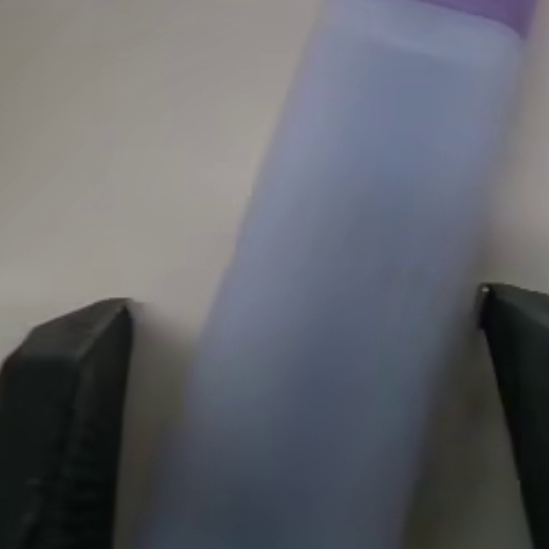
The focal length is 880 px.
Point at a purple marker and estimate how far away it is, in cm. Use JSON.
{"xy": [267, 541], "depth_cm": 8.3}
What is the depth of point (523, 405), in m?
0.089
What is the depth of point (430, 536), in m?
0.094
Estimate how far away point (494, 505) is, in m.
0.095
